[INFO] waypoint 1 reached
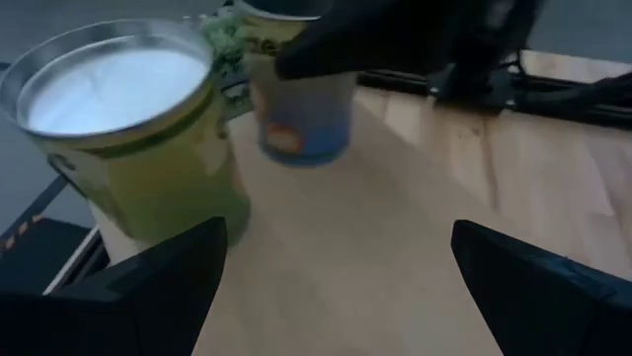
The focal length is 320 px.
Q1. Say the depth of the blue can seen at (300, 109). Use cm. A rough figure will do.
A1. 18cm.

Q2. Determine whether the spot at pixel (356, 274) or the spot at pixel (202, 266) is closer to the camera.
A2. The spot at pixel (202, 266).

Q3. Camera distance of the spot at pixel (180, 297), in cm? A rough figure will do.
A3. 8cm.

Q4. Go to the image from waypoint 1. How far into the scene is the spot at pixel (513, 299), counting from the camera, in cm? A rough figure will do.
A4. 8cm.

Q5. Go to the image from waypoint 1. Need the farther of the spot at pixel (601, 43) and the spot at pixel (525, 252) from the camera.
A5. The spot at pixel (601, 43).

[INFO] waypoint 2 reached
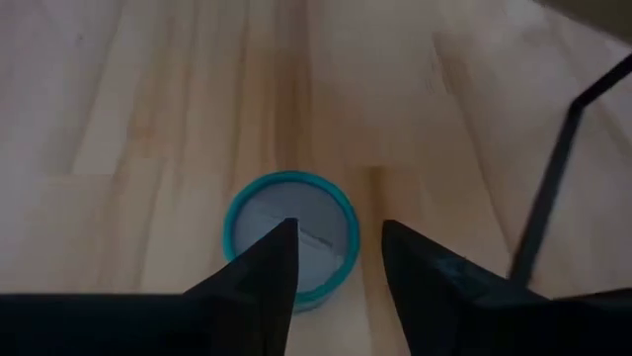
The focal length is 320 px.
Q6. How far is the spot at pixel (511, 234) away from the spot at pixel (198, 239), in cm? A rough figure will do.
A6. 18cm.

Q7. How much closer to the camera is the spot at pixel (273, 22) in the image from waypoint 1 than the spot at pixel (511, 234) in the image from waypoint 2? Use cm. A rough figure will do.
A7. 5cm.

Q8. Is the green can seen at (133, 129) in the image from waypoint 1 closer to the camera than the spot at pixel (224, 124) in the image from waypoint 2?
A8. Yes.

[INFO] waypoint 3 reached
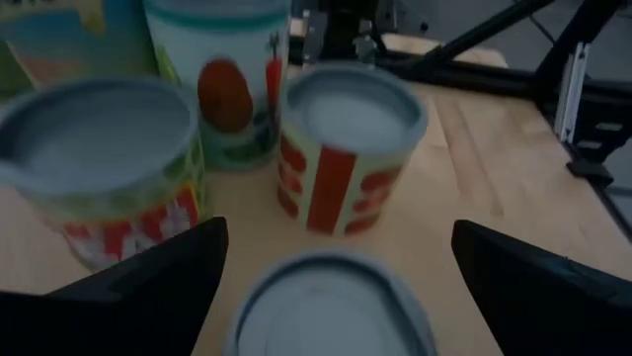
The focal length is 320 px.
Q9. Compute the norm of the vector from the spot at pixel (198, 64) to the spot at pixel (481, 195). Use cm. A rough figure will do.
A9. 37cm.

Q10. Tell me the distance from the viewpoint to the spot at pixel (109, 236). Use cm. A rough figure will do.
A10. 10cm.

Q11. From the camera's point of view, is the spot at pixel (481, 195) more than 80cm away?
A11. No.

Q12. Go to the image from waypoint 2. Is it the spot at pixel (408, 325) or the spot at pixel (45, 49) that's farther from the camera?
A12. The spot at pixel (45, 49).

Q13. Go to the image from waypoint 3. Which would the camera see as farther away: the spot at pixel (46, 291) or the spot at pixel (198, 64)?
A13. The spot at pixel (46, 291).

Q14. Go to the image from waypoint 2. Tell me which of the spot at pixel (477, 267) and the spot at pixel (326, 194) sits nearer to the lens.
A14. The spot at pixel (477, 267).

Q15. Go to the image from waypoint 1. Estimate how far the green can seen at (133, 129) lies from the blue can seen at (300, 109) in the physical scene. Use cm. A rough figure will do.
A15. 10cm.

